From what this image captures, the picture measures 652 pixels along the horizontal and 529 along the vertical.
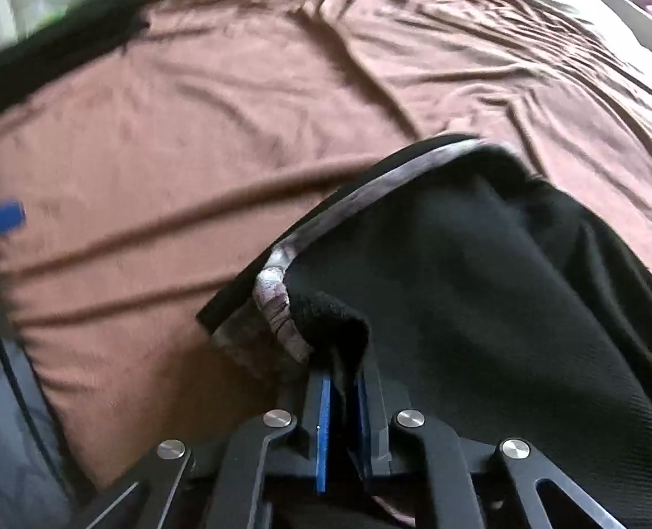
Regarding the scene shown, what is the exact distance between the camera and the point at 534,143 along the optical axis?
271 millimetres

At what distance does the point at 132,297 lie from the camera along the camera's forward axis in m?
0.170

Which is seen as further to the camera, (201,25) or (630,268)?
(201,25)

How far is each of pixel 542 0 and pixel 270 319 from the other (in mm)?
933

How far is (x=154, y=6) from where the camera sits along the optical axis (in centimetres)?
46.8

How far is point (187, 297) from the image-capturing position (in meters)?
0.174

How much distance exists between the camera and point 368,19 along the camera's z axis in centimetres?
40.1

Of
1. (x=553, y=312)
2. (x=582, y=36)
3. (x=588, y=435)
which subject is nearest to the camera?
(x=588, y=435)

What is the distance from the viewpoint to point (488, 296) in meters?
0.146

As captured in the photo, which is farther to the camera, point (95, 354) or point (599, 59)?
point (599, 59)

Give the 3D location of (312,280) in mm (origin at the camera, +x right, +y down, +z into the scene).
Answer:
(-5, 6, 141)

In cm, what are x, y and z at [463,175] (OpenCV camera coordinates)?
(7.6, -5.0, 18.5)

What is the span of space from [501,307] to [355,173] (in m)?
0.124

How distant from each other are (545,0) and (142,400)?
100.1cm

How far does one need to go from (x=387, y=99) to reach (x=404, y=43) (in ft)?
0.507

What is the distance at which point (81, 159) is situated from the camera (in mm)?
235

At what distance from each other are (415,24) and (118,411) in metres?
0.520

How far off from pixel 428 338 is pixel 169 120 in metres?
0.261

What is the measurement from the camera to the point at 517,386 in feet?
0.410

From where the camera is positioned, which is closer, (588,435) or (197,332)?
(588,435)

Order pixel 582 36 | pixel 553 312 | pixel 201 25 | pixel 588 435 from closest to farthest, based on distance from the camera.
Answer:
1. pixel 588 435
2. pixel 553 312
3. pixel 201 25
4. pixel 582 36

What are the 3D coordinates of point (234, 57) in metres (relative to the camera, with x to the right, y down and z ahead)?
(-0.102, -0.225, 0.332)

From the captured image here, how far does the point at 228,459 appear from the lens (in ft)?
0.205
